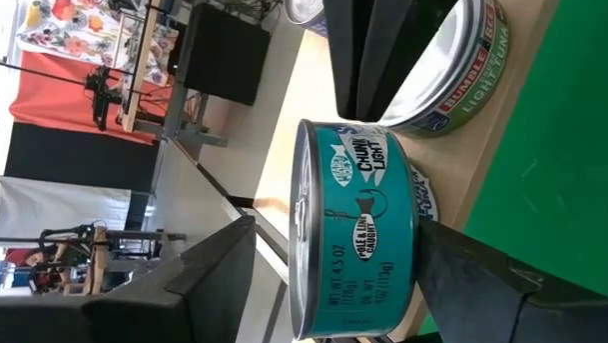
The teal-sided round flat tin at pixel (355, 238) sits 0.09 m from the camera.
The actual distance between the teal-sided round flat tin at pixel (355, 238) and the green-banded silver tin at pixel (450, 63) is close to 0.09 m.
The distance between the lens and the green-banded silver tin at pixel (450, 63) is 0.14 m.
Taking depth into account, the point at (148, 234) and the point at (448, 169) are 3.70 m apart.
